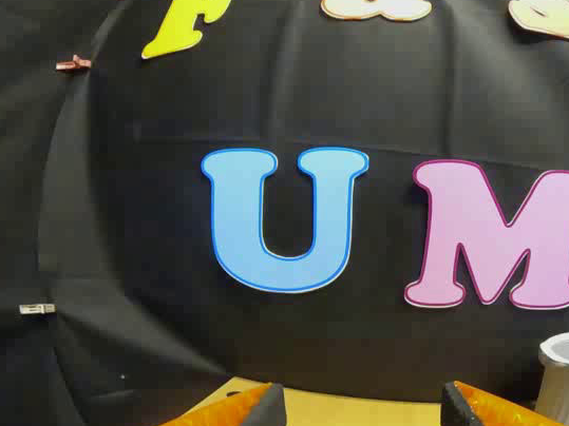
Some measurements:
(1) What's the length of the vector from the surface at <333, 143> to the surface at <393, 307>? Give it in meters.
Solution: 0.347 meters.
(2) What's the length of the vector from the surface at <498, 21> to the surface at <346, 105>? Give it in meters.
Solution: 0.344 meters.
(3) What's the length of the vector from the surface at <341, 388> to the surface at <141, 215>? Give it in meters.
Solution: 0.616 meters.
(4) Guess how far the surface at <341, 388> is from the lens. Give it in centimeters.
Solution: 65.0 centimeters.
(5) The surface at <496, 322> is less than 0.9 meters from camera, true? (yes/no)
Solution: Yes.
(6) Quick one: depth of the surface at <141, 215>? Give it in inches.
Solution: 28.7 inches.
